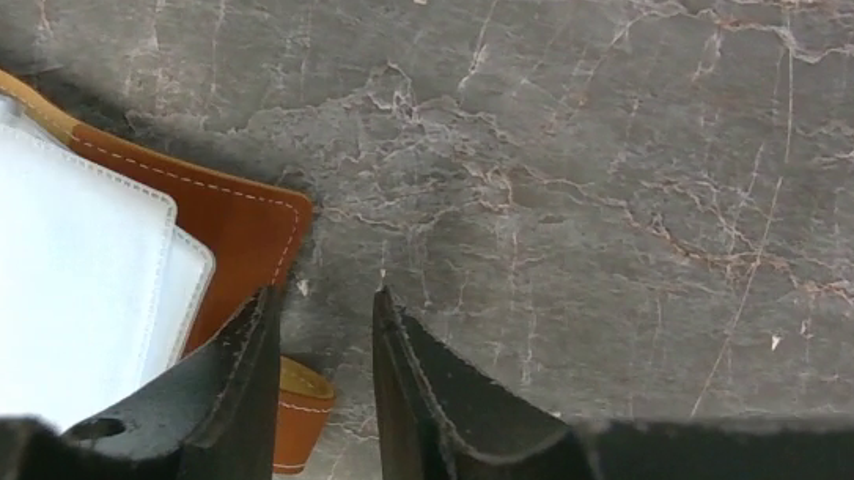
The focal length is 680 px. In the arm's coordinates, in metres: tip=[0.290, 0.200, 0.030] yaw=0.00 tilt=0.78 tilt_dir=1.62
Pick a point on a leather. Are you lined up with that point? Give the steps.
Leather: at (241, 216)
Spot straight below the gripper: (331, 279)
Gap right in the image ≈ -0.021 m
Gap up in the image ≈ 0.017 m
Image right, in the arm's axes = (cos(yaw), sin(yaw)) = (cos(0.00), sin(0.00)) = (1.000, 0.000)
Image up, in the arm's axes = (-sin(yaw), cos(yaw)) = (0.000, 1.000)
Move = gap right * image right + gap up * image up = -0.021 * (1.000, 0.000) + 0.017 * (0.000, 1.000) = (-0.021, 0.017) m
Goal = tip + move = (0.290, 0.200) + (-0.021, 0.017) = (0.269, 0.217) m
Distance to move = sqrt((-0.021)^2 + 0.017^2) = 0.027 m
Lined up (within 0.02 m)? 0.027 >= 0.02, so no
